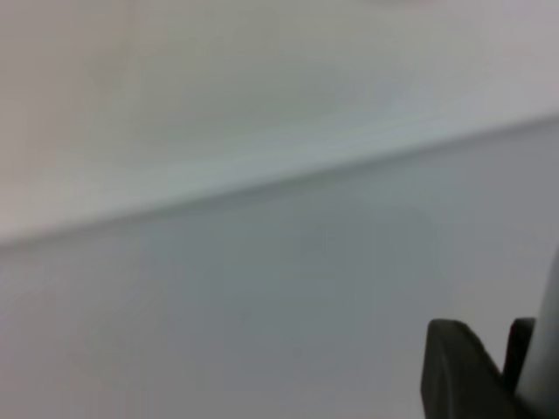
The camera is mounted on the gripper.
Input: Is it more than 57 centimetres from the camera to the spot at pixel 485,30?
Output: nope
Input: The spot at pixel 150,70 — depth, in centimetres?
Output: 25.2 centimetres
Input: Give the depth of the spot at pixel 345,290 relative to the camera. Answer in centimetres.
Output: 36.1 centimetres
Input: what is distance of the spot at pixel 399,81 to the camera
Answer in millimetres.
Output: 339 millimetres
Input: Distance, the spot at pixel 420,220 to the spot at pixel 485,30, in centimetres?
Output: 14.2 centimetres
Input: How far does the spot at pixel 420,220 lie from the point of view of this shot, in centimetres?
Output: 40.4 centimetres
